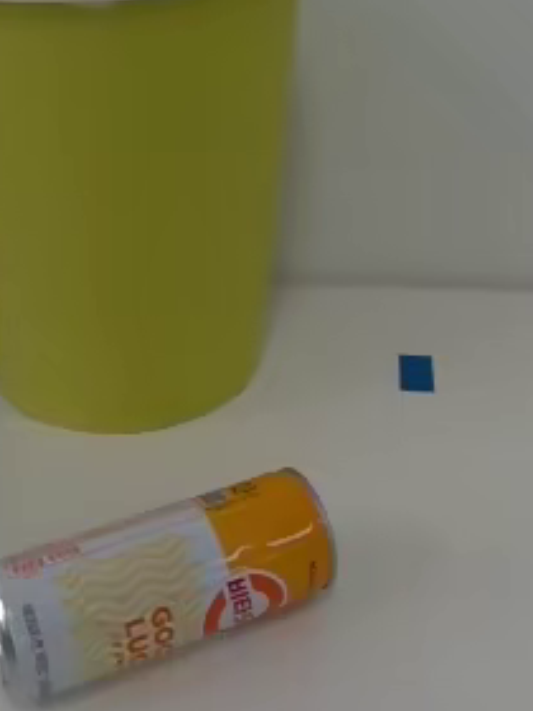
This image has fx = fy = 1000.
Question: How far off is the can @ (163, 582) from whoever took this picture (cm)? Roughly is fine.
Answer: 37 cm.

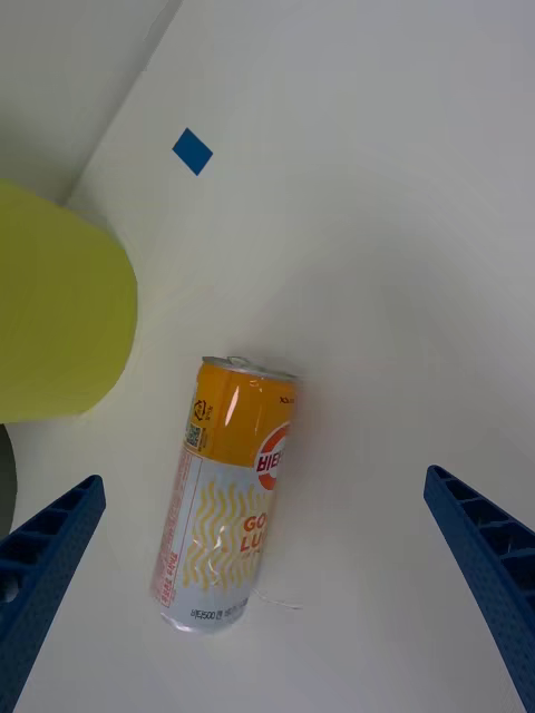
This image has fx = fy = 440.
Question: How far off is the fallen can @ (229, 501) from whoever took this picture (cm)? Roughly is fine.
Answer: 21 cm.

